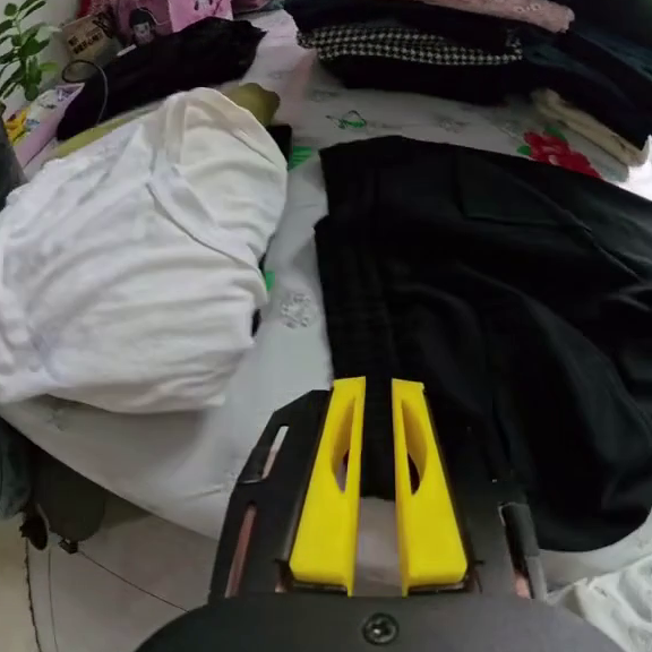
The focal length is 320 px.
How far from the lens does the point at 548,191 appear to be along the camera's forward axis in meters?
0.395

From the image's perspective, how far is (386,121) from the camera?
1.552ft

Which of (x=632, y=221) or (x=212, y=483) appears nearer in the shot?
(x=212, y=483)

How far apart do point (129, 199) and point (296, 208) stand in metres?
0.210

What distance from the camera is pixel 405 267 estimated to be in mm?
340

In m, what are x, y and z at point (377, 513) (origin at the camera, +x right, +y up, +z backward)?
(0.041, -0.163, -0.243)

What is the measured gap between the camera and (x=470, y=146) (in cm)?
45.2

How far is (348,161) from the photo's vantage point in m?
0.408

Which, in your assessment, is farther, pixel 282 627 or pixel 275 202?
pixel 275 202

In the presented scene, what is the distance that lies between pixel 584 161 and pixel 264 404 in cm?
72.8

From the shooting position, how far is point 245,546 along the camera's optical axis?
0.061 metres

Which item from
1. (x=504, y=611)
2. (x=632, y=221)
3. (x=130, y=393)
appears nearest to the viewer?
(x=504, y=611)

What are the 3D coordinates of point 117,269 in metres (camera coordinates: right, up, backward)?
(-0.142, 0.042, -0.194)

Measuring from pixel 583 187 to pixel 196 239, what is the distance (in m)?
0.590

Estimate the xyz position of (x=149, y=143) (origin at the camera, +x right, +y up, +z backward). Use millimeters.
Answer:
(-165, 169, -249)

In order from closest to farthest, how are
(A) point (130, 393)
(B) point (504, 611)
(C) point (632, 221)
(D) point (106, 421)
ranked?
1. (B) point (504, 611)
2. (A) point (130, 393)
3. (D) point (106, 421)
4. (C) point (632, 221)

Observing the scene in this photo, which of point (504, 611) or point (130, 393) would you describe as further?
point (130, 393)

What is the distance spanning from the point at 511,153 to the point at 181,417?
614 millimetres

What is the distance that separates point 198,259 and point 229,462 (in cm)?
17.0

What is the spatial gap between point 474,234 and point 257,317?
0.822 ft

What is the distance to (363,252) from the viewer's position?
0.348 meters

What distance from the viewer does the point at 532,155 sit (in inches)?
17.85

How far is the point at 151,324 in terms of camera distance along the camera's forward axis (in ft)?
0.647
